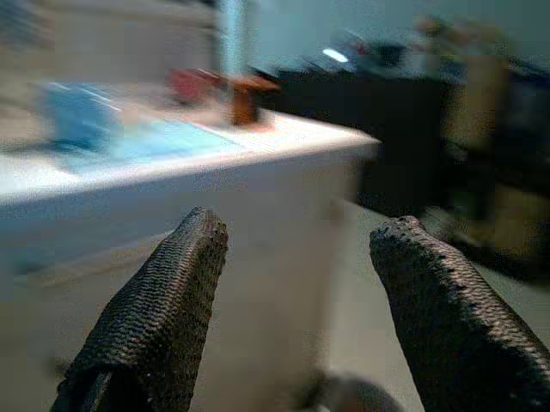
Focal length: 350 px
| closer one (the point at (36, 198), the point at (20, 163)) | the point at (36, 198) |
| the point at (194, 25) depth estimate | 0.912 meters |
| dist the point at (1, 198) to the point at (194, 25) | 0.770 meters |
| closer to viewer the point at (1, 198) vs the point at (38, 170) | the point at (1, 198) |
